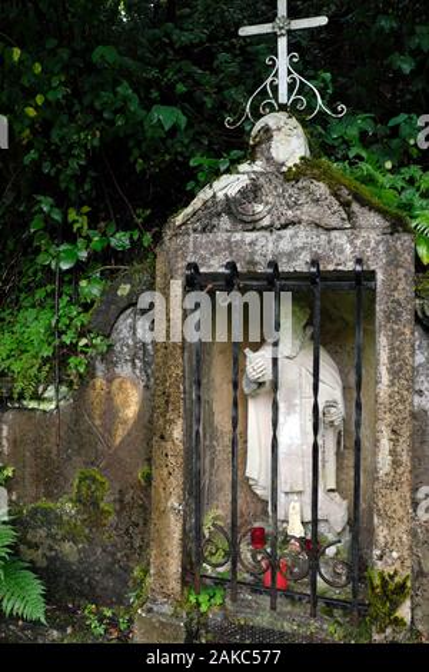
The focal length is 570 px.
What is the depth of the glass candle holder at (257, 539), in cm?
292.0
